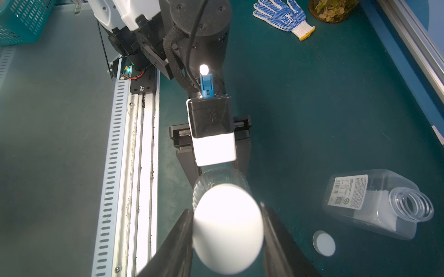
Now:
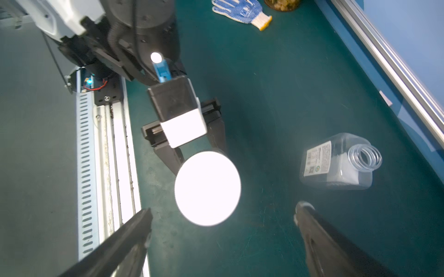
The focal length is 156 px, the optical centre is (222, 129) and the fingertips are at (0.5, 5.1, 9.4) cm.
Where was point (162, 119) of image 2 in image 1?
[196, 135]
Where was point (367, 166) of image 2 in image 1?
[412, 215]
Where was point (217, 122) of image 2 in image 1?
[244, 142]
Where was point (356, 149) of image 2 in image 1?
[401, 192]
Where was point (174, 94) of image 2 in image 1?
[214, 113]
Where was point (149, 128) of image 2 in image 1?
[177, 129]
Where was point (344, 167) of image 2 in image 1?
[381, 209]
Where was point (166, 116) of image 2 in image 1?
[200, 134]
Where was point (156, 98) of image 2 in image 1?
[195, 113]
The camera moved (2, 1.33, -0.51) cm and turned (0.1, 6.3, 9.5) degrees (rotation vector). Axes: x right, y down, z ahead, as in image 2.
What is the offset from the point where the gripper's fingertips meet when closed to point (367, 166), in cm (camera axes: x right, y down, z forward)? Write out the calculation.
In image 1: (412, 215)
Lens distortion: small
Without the rotation = (412, 215) rotated by (-0.1, -6.3, -9.5) degrees = (384, 178)
Shift in x = 384 - 367 = 17 px
Pixels from centre = 384 - 222 = 162 px
Depth = (focal length · move right - pixels from centre · move ahead) / shift = (156 · 2 - 162 · (-0.51)) / 17 = (312 - (-82.62)) / 17 = 394.62 / 17 = 23.2 cm
Right of the camera ≈ 21.7 cm
Down from the camera ≈ 5.1 cm
Offset = (right, down, depth) - fingertips = (21.7, 5.1, 23.2) - (0.5, 5.1, 9.4) = (21.2, 0.0, 13.8) cm
Between the fingers? no
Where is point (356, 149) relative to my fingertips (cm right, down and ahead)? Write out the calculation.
In image 1: (401, 192)
Lens distortion: small
Without the rotation = (401, 192) rotated by (-0.1, -6.3, -9.5) degrees = (372, 160)
Shift in x = 372 - 356 = 16 px
Pixels from centre = 372 - 222 = 150 px
Depth = (focal length · move right - pixels from centre · move ahead) / shift = (156 · 2 - 150 · (-0.51)) / 16 = (312 - (-76.5)) / 16 = 388.5 / 16 = 24.3 cm
Right of the camera ≈ 20.9 cm
Down from the camera ≈ 2.9 cm
Offset = (right, down, depth) - fingertips = (20.9, 2.9, 24.3) - (0.5, 5.1, 9.4) = (20.4, -2.2, 14.9) cm
Between the fingers? no
